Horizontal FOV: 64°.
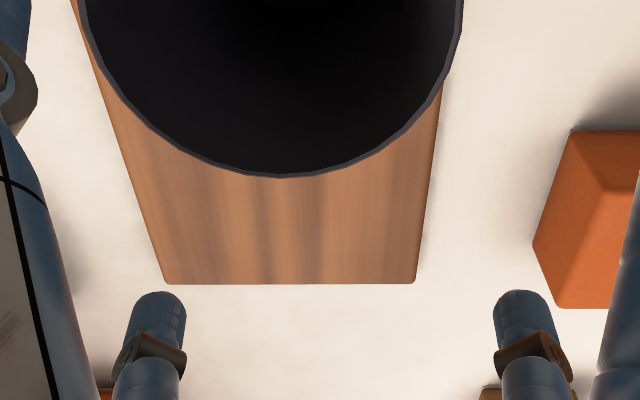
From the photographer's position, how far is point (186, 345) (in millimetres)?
466

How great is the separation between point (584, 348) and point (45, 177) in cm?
45.6

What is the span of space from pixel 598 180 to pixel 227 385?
0.387 metres

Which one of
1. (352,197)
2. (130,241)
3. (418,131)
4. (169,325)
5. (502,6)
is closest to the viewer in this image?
(169,325)

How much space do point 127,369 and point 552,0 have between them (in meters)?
0.255

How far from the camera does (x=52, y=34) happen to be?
27.8cm

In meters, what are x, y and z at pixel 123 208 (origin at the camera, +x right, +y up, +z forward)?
(-0.136, -0.006, 0.359)

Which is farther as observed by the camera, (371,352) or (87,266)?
(371,352)

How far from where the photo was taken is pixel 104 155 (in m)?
0.330

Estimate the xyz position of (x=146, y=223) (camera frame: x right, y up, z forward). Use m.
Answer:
(-0.117, -0.016, 0.349)

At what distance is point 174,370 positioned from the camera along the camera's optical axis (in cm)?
15.2

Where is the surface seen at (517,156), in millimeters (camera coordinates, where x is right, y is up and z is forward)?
(124, 27, 324)

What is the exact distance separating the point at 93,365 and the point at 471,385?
1.189 feet

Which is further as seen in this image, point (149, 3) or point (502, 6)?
point (502, 6)

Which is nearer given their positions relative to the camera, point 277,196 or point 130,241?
point 277,196

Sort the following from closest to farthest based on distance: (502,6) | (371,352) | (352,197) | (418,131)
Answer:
1. (502,6)
2. (418,131)
3. (352,197)
4. (371,352)

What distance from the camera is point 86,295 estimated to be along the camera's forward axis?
0.422 m

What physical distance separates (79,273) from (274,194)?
0.186 m

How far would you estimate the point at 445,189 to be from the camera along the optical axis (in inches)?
13.49

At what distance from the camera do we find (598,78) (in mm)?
289

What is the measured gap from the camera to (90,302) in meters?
0.428

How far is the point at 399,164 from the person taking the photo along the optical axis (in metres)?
0.313

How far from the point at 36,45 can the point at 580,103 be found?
307 millimetres
